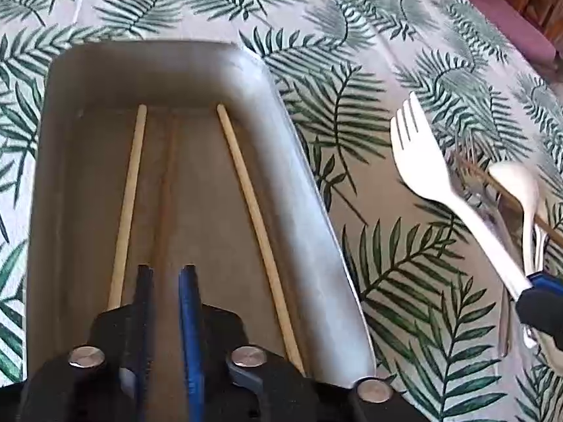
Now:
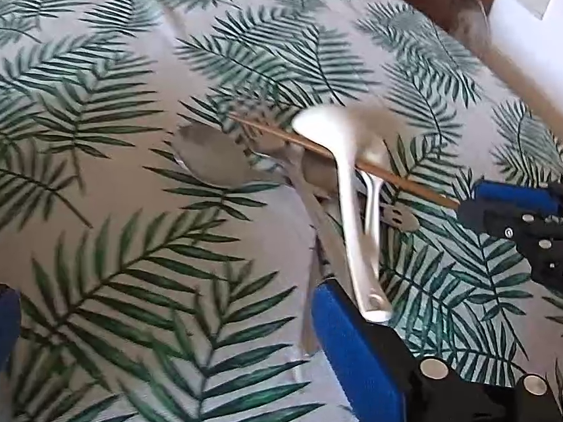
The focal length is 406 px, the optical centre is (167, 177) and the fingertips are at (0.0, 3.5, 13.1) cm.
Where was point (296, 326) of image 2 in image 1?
[496, 333]
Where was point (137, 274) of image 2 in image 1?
[405, 273]
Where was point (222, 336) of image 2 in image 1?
[458, 333]
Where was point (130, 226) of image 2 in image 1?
[395, 230]
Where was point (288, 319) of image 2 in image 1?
[492, 327]
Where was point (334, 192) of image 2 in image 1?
[515, 234]
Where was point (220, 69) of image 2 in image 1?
[432, 105]
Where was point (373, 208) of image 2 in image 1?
[540, 254]
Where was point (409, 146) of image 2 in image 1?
[551, 210]
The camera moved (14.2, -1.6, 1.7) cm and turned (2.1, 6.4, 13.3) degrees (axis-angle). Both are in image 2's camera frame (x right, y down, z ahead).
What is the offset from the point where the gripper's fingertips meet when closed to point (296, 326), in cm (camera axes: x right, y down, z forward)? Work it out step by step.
In image 1: (496, 333)
Lens distortion: too large to triangulate
Depth by eye ≈ 18.2 cm
Right of the camera ≈ 6.3 cm
Down from the camera ≈ 7.3 cm
From the fingertips = (right, down, depth) − fingertips = (6.3, 7.3, 18.2) − (0.0, 3.5, 13.1) = (6.3, 3.8, 5.1) cm
Between the fingers? no
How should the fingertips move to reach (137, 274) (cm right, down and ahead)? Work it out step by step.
In image 1: (405, 273)
Lens distortion: too large to triangulate
Depth by eye ≈ 20.1 cm
Right of the camera = (x − centre x) × depth / focal length = (137 − 167) × 20.1 / 406 = -1.5 cm
Down from the camera = (y − centre y) × depth / focal length = (274 − 177) × 20.1 / 406 = 4.8 cm
From the fingertips = (right, down, depth) − fingertips = (-1.5, 4.8, 20.1) − (0.0, 3.5, 13.1) = (-1.5, 1.3, 7.0) cm
Between the fingers? no
